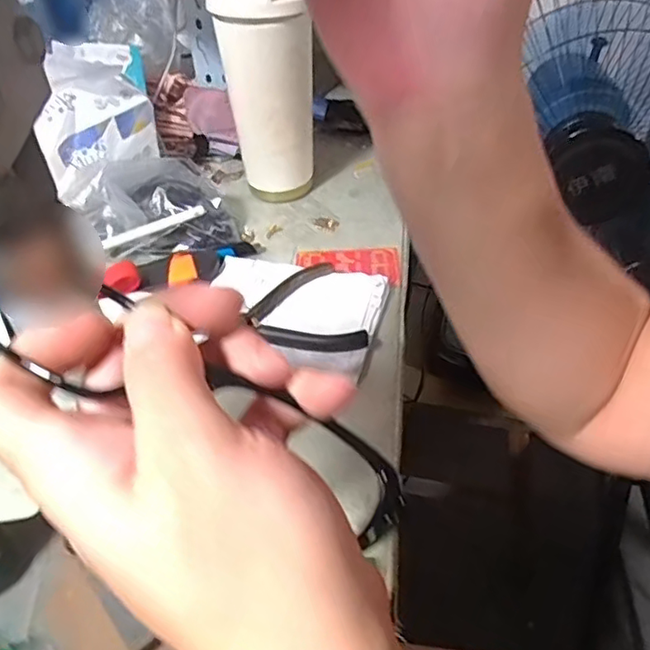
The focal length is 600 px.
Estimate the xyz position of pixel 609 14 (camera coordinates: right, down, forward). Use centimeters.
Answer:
(26.8, -29.2, 57.5)

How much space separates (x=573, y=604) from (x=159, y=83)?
1.012m

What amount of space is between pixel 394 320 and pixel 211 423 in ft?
1.110

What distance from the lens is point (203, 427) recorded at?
0.130 metres

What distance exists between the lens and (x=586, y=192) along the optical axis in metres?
0.595

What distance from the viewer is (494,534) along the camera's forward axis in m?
1.004

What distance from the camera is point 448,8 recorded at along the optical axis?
0.168m

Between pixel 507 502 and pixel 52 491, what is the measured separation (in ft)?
3.113

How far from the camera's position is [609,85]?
62.7 cm

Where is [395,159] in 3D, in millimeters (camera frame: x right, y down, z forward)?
(26, -60, 221)

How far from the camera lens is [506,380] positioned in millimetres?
313

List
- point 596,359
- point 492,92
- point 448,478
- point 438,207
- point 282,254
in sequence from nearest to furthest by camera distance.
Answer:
point 492,92 < point 438,207 < point 596,359 < point 282,254 < point 448,478

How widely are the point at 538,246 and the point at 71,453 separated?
0.636 feet

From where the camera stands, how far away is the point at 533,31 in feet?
2.010

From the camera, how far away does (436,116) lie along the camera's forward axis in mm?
193

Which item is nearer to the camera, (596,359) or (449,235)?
(449,235)

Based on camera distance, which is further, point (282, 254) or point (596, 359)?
point (282, 254)

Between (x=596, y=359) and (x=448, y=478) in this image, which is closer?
(x=596, y=359)

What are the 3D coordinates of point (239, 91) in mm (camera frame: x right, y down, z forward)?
(-75, -204, 525)

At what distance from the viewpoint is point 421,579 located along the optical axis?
106.6 centimetres

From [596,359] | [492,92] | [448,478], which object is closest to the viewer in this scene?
[492,92]

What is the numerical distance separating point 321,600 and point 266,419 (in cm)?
6.8

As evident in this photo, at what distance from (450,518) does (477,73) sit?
3.104ft
